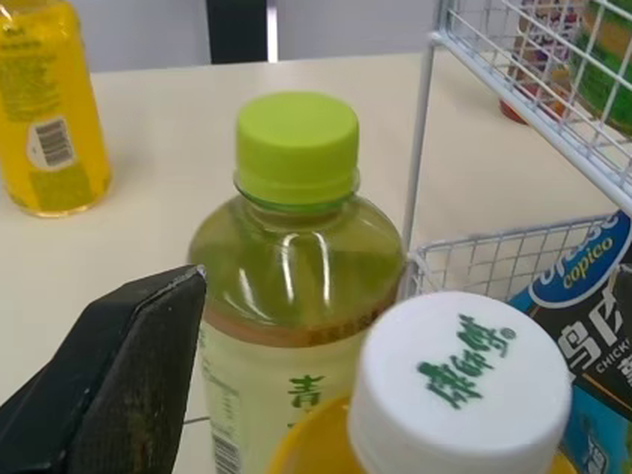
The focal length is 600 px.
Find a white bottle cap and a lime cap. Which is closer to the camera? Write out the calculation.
White bottle cap: pixel (461, 393), depth ~ 7.7 cm
Lime cap: pixel (297, 137), depth ~ 13.3 cm
Depths: 7.7 < 13.3
Closer to the camera: white bottle cap
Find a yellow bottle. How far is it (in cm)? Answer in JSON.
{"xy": [17, 35], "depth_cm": 29.6}
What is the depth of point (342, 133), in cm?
13.5
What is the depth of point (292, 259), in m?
0.146
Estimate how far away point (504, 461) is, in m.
0.071
